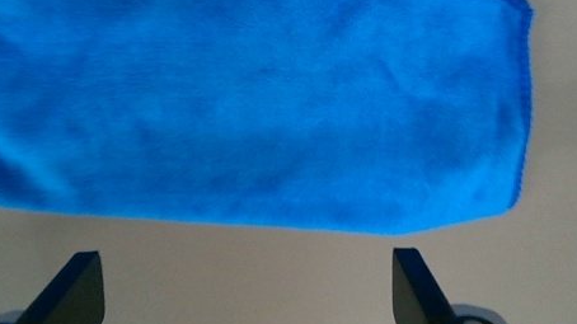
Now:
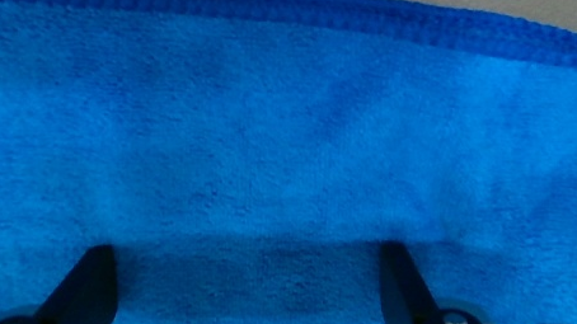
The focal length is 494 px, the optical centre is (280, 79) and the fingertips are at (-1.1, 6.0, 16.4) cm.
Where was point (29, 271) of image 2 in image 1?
[167, 117]
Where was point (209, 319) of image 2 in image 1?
[269, 144]
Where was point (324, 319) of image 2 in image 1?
[336, 144]
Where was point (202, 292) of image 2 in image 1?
[266, 128]
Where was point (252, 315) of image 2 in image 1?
[294, 141]
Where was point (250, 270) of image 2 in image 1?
[293, 114]
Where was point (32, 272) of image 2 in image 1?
[168, 117]
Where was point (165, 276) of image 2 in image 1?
[245, 117]
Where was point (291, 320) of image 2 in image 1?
[317, 144]
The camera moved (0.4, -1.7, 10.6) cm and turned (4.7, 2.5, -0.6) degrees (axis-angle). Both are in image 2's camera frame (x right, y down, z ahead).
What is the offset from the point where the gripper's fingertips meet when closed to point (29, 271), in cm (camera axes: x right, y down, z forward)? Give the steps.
In image 1: (167, 117)
Lens distortion: small
Without the rotation = (167, 117) rotated by (-4.7, -2.5, 0.6) degrees = (142, 157)
Parallax in y = 157 - 271 = -114 px
Pixels from centre = 157 - 79 = 78 px
Depth = (focal length * move down - pixels from centre * move ahead) / parallax = (494 * (-1.7) - 78 * 10.6) / (-114) = (-839.8 - 826.8) / (-114) = -1666.6 / (-114) = 14.6 cm
Right of the camera = (x - centre x) * depth / focal length = (29 - 280) * 14.6 / 494 = -7.4 cm
Down from the camera = (y - centre y) * depth / focal length = (271 - 79) * 14.6 / 494 = 5.7 cm
From the fingertips = (right, down, depth) - fingertips = (-7.4, 5.7, 14.6) - (-1.1, 6.0, 16.4) = (-6.3, -0.3, -1.8) cm
Between the fingers? no
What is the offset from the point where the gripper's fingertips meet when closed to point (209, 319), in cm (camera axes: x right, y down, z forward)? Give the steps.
In image 1: (269, 144)
Lens distortion: small
Without the rotation = (269, 144) rotated by (-4.7, -2.5, 0.6) degrees = (246, 186)
Parallax in y = 186 - 319 = -133 px
Pixels from centre = 186 - 79 = 107 px
Depth = (focal length * move down - pixels from centre * move ahead) / parallax = (494 * (-1.7) - 107 * 10.6) / (-133) = (-839.8 - 1134.2) / (-133) = -1974 / (-133) = 14.8 cm
Right of the camera = (x - centre x) * depth / focal length = (209 - 280) * 14.8 / 494 = -2.1 cm
Down from the camera = (y - centre y) * depth / focal length = (319 - 79) * 14.8 / 494 = 7.2 cm
From the fingertips = (right, down, depth) - fingertips = (-2.1, 7.2, 14.8) - (-1.1, 6.0, 16.4) = (-1.0, 1.2, -1.6) cm
Between the fingers? maybe
